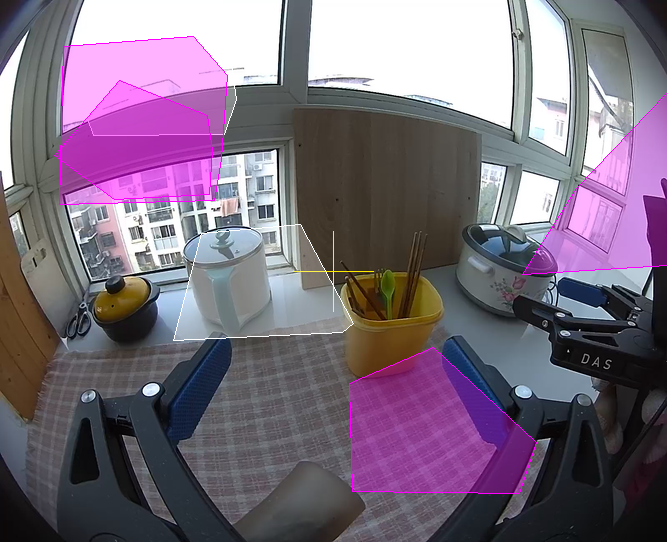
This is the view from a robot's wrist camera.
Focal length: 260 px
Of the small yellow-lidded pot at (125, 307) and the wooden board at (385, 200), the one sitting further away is the wooden board.
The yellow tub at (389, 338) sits 33 cm from the camera.
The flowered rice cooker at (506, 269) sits 45 cm from the camera.
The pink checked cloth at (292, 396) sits 36 cm from the camera.
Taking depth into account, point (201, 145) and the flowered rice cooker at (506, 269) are 69 cm apart.
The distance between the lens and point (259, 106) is 44 cm.
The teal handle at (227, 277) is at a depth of 40 cm.
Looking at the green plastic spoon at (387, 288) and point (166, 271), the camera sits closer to the green plastic spoon at (387, 288).
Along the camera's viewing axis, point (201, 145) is 44 cm out.
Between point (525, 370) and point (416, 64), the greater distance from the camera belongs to point (416, 64).
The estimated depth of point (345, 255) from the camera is 61 cm.
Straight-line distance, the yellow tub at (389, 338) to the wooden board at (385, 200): 36 cm.
